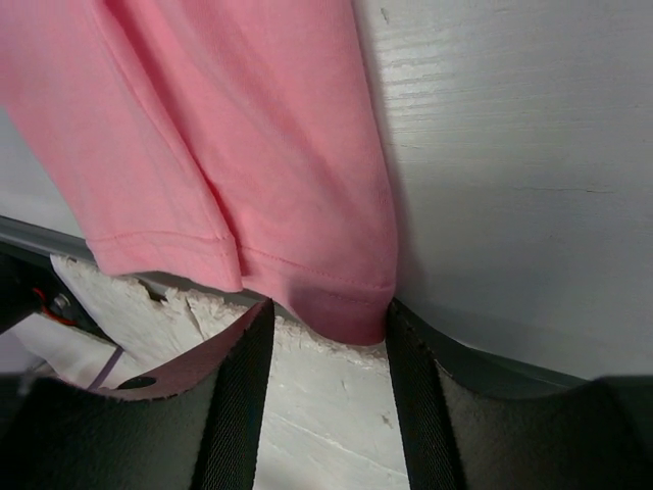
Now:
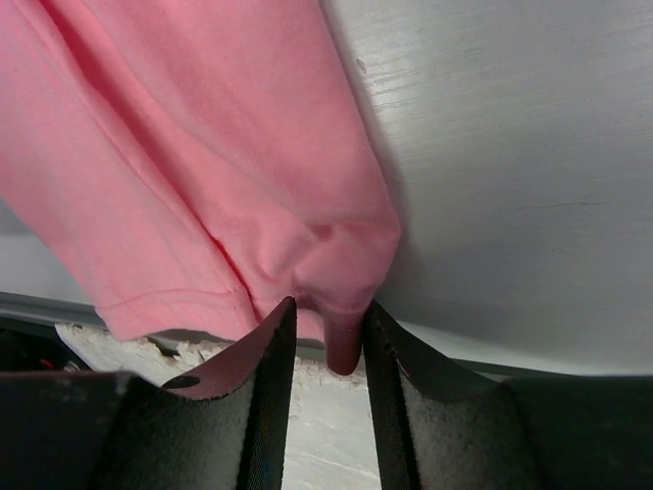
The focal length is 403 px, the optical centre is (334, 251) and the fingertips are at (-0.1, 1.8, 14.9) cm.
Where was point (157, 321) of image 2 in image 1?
[144, 261]
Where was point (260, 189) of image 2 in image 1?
[265, 141]
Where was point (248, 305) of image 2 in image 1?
[234, 254]
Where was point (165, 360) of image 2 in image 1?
[152, 304]
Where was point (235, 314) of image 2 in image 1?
[220, 262]
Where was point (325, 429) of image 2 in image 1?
[299, 393]
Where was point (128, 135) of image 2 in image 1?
[137, 64]
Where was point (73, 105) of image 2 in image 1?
[87, 25]
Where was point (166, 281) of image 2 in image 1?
[157, 222]
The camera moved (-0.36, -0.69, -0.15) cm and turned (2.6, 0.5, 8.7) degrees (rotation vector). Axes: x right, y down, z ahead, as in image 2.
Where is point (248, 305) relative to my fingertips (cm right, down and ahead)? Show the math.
Same point in image 1: (234, 254)
Lens distortion: small
Corrected for the turn = (234, 254) rotated by (-2.6, -0.5, -8.7) degrees = (233, 288)
Disparity in y = 288 - 305 = -17 px
Pixels from centre = 288 - 251 = 37 px
Depth = (focal length * move down - pixels from centre * move ahead) / disparity = (403 * (-0.69) - 37 * (-0.15)) / (-17) = (-278.07 - (-5.55)) / (-17) = -272.52 / (-17) = 16.0 cm
Right of the camera = (x - centre x) * depth / focal length = (248 - 334) * 16.0 / 403 = -3.4 cm
Down from the camera = (y - centre y) * depth / focal length = (305 - 251) * 16.0 / 403 = 2.1 cm
From the fingertips = (right, down, depth) - fingertips = (-3.4, 2.1, 16.0) - (-0.1, 1.8, 14.9) = (-3.3, 0.3, 1.1) cm
If I closed now, would that point be between the fingertips? maybe
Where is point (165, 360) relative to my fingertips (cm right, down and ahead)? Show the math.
Same point in image 1: (152, 304)
Lens distortion: small
Corrected for the turn = (152, 304) rotated by (-2.6, -0.5, -8.7) degrees = (158, 351)
Disparity in y = 351 - 360 = -9 px, too small to triangulate
Estimated depth: about 24.4 cm
Right of the camera = (x - centre x) * depth / focal length = (165 - 334) * 24.4 / 403 = -10.2 cm
Down from the camera = (y - centre y) * depth / focal length = (360 - 251) * 24.4 / 403 = 6.6 cm
From the fingertips = (right, down, depth) - fingertips = (-10.2, 6.6, 24.4) - (-0.1, 1.8, 14.9) = (-10.1, 4.8, 9.5) cm
If I closed now, would that point be between the fingertips? no
